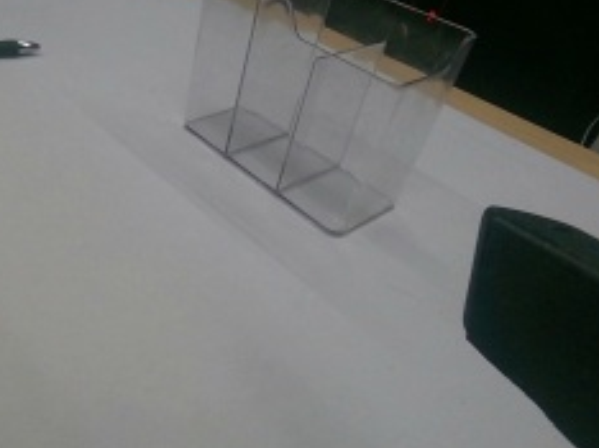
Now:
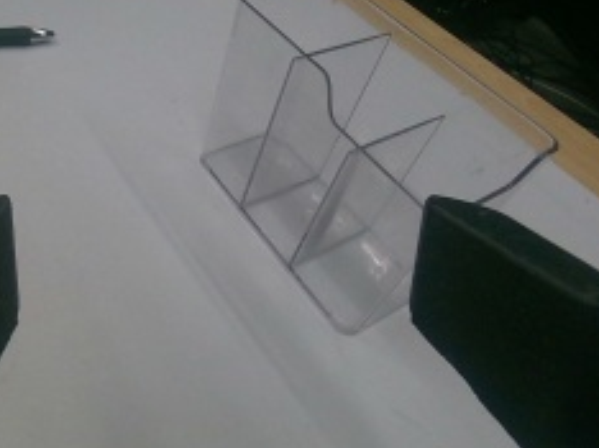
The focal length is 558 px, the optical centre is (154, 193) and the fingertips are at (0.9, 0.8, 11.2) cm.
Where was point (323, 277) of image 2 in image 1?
[309, 200]
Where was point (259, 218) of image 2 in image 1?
[244, 162]
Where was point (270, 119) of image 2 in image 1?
[240, 77]
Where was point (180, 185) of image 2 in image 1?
[168, 144]
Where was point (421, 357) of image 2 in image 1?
[405, 246]
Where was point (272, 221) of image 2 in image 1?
[255, 164]
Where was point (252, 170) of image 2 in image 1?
[229, 130]
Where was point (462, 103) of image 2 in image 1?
[400, 29]
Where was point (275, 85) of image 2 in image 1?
[244, 37]
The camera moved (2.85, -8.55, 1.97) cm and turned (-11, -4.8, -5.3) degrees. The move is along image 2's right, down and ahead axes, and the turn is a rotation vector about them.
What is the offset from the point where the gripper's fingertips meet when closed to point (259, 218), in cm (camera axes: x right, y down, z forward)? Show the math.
Match in image 1: (244, 162)
Lens distortion: small
With the camera's turn undone = (244, 162) rotated by (11, 4.8, 5.3) degrees = (304, 62)
Parallax in y = 62 - 218 = -156 px
Pixels from centre = 62 - 193 = -131 px
Depth = (focal length × move down - pixels from centre × move ahead) / parallax = (558 × (-8.55) - (-131) × 1.97) / (-156) = (-4770.9 - (-258.07)) / (-156) = -4512.83 / (-156) = 28.9 cm
Right of the camera = (x - centre x) × depth / focal length = (259 - 154) × 28.9 / 558 = 5.4 cm
Down from the camera = (y - centre y) × depth / focal length = (218 - 193) × 28.9 / 558 = 1.3 cm
Offset = (right, down, depth) - fingertips = (5.4, 1.3, 28.9) - (0.9, 0.8, 11.2) = (4.5, 0.5, 17.7) cm
Between the fingers? no
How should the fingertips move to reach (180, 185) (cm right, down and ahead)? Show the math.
Match in image 1: (168, 144)
Lens distortion: small
With the camera's turn undone = (168, 144) rotated by (11, 4.8, 5.3) degrees = (226, 36)
Parallax in y = 36 - 185 = -149 px
Pixels from centre = 36 - 193 = -157 px
Depth = (focal length × move down - pixels from centre × move ahead) / parallax = (558 × (-8.55) - (-157) × 1.97) / (-149) = (-4770.9 - (-309.29)) / (-149) = -4461.61 / (-149) = 29.9 cm
Right of the camera = (x - centre x) × depth / focal length = (180 - 154) × 29.9 / 558 = 1.4 cm
Down from the camera = (y - centre y) × depth / focal length = (185 - 193) × 29.9 / 558 = -0.4 cm
Offset = (right, down, depth) - fingertips = (1.4, -0.4, 29.9) - (0.9, 0.8, 11.2) = (0.5, -1.2, 18.7) cm
Between the fingers? no
